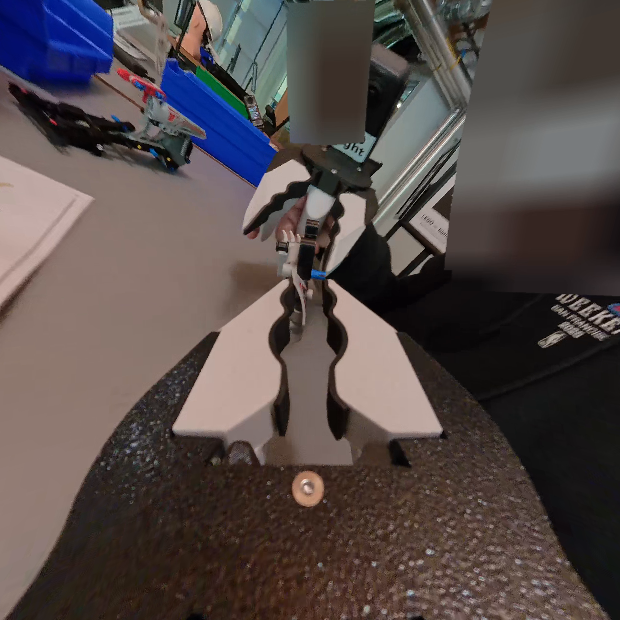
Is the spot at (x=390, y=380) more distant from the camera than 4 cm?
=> Yes.
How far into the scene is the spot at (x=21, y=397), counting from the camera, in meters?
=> The spot at (x=21, y=397) sits about 0.117 m away.
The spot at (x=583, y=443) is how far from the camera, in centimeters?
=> Roughly 15.2 cm from the viewpoint.
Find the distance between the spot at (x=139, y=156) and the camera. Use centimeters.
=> Around 36.7 cm.
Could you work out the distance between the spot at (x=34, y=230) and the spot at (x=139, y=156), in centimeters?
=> Roughly 25.3 cm.
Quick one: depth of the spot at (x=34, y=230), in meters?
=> It's 0.179 m away.
